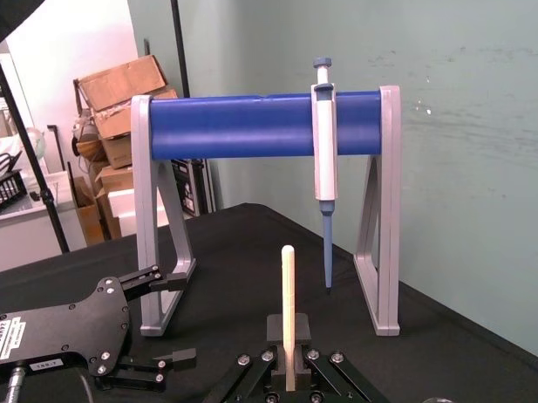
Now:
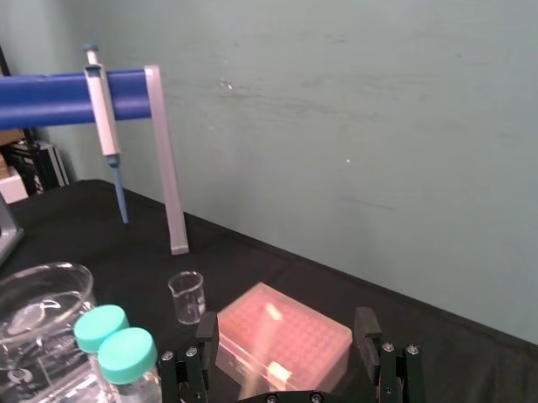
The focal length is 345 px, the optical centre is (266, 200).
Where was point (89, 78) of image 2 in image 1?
[317, 101]
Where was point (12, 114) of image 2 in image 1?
[221, 141]
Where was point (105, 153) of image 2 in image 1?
[322, 197]
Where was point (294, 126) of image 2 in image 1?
[526, 167]
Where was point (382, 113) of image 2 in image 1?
out of view
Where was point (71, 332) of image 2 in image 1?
out of view
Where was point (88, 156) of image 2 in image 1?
[236, 171]
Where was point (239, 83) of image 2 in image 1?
[444, 107]
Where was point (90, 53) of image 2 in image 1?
[321, 70]
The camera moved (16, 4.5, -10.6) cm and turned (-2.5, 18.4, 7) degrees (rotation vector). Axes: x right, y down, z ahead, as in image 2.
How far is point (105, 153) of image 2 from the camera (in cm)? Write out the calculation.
In image 1: (322, 197)
Lens distortion: small
With the camera's turn undone = (322, 197) rotated by (2.5, -18.4, -7) degrees = (209, 182)
Parallax in x = 209 - 105 = 104 px
Pixels from centre = 209 - 266 = -57 px
Depth = (focal length × move right - pixels from centre × move ahead) / parallax = (345 × 16 - (-57) × (-10.6)) / 104 = (5520 - 604.2) / 104 = 4915.8 / 104 = 47.3 cm
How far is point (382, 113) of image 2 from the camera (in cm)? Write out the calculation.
In image 1: out of view, so can't triangulate
Depth ≈ 64.1 cm
